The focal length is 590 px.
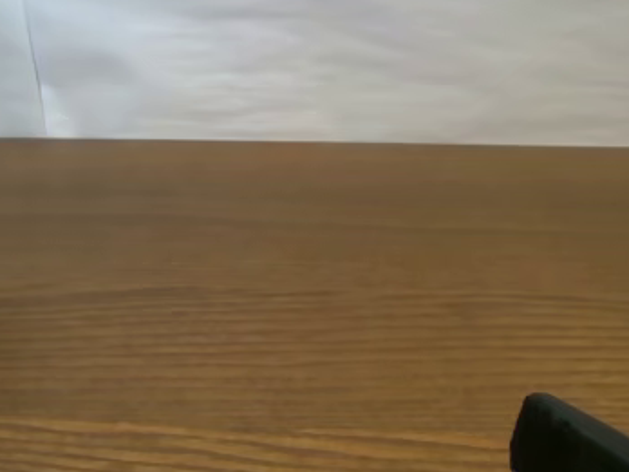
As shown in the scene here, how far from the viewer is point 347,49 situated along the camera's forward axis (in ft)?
1.933

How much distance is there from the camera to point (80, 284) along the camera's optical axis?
1.325 feet

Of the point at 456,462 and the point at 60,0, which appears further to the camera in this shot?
the point at 60,0

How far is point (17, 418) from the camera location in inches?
11.81

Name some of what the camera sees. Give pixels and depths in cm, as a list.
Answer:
- white wall [376, 20]: 57.6 cm

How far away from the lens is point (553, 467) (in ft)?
0.299

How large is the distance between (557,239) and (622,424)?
189 millimetres

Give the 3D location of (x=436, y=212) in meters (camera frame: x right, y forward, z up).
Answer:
(0.101, 0.526, 0.020)

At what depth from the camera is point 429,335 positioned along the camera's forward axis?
1.279 ft

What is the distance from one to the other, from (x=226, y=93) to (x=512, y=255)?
1.034 ft

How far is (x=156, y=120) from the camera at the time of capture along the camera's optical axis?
61.3 centimetres

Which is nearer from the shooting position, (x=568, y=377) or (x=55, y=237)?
(x=568, y=377)

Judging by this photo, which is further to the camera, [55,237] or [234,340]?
[55,237]

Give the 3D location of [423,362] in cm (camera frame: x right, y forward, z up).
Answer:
(6.4, 36.8, -7.6)

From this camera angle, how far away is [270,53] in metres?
0.584

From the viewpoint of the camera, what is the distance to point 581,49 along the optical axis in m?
0.608

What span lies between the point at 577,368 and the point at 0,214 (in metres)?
0.444

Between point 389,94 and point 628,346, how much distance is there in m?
0.326
